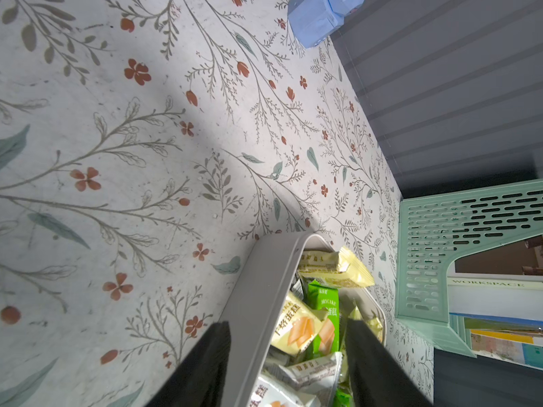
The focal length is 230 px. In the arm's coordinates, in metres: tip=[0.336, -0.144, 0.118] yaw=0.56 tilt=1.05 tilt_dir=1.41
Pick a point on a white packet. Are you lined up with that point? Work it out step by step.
White packet: at (313, 376)
Going straight down, the gripper lands at: (175, 304)
Gap right in the picture ≈ 0.105 m
Gap up in the picture ≈ -0.061 m
Picture right, in the arm's axes = (cos(yaw), sin(yaw)) = (cos(0.56), sin(0.56)) = (0.847, 0.531)
Picture up, in the arm's axes = (-sin(yaw), cos(yaw)) = (-0.531, 0.847)
Move = gap right * picture right + gap up * picture up = 0.105 * (0.847, 0.531) + (-0.061) * (-0.531, 0.847) = (0.121, 0.004) m
New position = tip + move = (0.336, -0.144) + (0.121, 0.004) = (0.457, -0.140) m
Distance to move = sqrt(0.121^2 + 0.004^2) = 0.121 m
Lined up (within 0.02 m)? 0.121 >= 0.02, so no
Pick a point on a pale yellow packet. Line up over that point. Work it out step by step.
Pale yellow packet: at (297, 328)
Going straight down, the gripper lands at: (175, 304)
Gap right in the picture ≈ 0.093 m
Gap up in the picture ≈ -0.025 m
Picture right, in the arm's axes = (cos(yaw), sin(yaw)) = (cos(0.56), sin(0.56)) = (0.847, 0.531)
Picture up, in the arm's axes = (-sin(yaw), cos(yaw)) = (-0.531, 0.847)
Move = gap right * picture right + gap up * picture up = 0.093 * (0.847, 0.531) + (-0.025) * (-0.531, 0.847) = (0.092, 0.028) m
New position = tip + move = (0.336, -0.144) + (0.092, 0.028) = (0.428, -0.116) m
Distance to move = sqrt(0.092^2 + 0.028^2) = 0.096 m
Lined up before the move (within 0.02 m)? 0.096 >= 0.02, so no
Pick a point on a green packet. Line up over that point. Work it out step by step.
Green packet: at (322, 295)
Going straight down, the gripper lands at: (175, 304)
Gap right in the picture ≈ 0.142 m
Gap up in the picture ≈ -0.005 m (as if seen from straight overhead; perspective puts the point's pixel above the landing spot)
Picture right, in the arm's axes = (cos(yaw), sin(yaw)) = (cos(0.56), sin(0.56)) = (0.847, 0.531)
Picture up, in the arm's axes = (-sin(yaw), cos(yaw)) = (-0.531, 0.847)
Move = gap right * picture right + gap up * picture up = 0.142 * (0.847, 0.531) + (-0.005) * (-0.531, 0.847) = (0.123, 0.071) m
New position = tip + move = (0.336, -0.144) + (0.123, 0.071) = (0.459, -0.073) m
Distance to move = sqrt(0.123^2 + 0.071^2) = 0.142 m
Lined up before the move (within 0.02 m)? 0.142 >= 0.02, so no
